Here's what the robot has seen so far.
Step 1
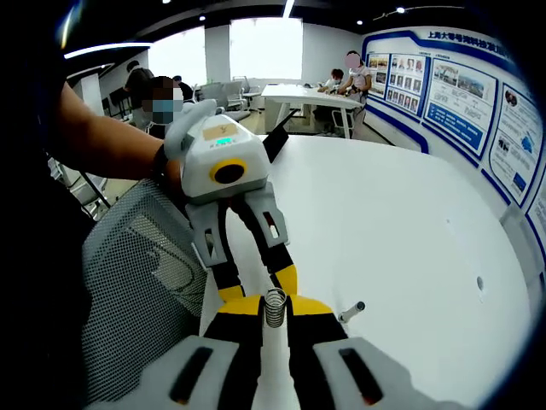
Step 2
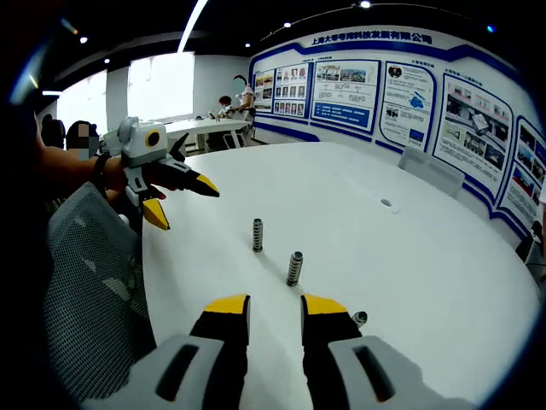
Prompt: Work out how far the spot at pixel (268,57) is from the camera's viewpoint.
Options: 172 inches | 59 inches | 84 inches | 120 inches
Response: 120 inches

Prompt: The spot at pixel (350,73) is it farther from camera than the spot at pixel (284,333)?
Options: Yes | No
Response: Yes

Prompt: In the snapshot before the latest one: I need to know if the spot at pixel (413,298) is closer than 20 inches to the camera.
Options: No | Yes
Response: Yes

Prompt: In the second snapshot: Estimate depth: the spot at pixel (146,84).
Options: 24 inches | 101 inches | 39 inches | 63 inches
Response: 101 inches

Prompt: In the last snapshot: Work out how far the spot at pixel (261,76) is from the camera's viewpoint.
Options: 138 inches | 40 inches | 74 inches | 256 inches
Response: 138 inches

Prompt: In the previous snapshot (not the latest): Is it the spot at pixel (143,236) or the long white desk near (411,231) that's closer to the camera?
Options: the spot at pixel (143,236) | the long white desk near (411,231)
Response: the spot at pixel (143,236)

